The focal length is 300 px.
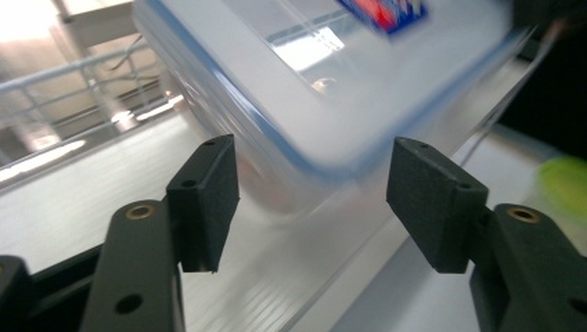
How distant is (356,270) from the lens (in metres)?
0.330

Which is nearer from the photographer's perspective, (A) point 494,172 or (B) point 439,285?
(B) point 439,285

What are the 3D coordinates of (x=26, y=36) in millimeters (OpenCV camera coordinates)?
(-1343, -654, 1505)

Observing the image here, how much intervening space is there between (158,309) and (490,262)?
75 mm

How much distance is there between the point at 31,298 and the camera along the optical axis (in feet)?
0.206

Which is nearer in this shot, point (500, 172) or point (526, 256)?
point (526, 256)

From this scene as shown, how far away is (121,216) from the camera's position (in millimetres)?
73

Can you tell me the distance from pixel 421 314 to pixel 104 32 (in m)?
1.746

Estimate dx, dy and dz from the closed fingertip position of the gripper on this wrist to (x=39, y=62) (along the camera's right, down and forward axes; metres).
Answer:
(-1.334, -0.541, 1.442)

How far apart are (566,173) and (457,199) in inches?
16.85

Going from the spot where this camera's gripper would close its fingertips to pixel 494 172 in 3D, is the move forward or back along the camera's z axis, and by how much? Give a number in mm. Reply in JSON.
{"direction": "forward", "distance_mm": 345}

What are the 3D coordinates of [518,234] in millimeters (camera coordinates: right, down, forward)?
(51, 15, 67)

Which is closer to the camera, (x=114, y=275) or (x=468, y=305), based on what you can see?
(x=114, y=275)

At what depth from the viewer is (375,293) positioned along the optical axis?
32.9cm

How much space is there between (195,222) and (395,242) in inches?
12.53

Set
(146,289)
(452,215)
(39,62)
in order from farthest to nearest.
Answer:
(39,62) > (452,215) > (146,289)

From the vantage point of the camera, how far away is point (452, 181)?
0.082m

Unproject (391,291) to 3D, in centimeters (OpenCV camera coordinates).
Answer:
(10.8, 13.9, 33.2)

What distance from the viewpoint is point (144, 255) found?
0.199 feet

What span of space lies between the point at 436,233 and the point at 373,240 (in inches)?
11.03

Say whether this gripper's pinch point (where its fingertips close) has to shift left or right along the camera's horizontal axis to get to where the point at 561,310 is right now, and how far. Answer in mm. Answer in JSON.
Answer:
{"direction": "right", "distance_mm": 34}

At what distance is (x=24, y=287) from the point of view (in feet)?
0.199

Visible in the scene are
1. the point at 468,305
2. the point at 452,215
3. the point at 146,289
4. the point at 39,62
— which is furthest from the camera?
the point at 39,62

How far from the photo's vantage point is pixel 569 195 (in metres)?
0.367

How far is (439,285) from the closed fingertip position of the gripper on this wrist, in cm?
30.6

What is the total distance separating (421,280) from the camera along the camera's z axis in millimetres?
342
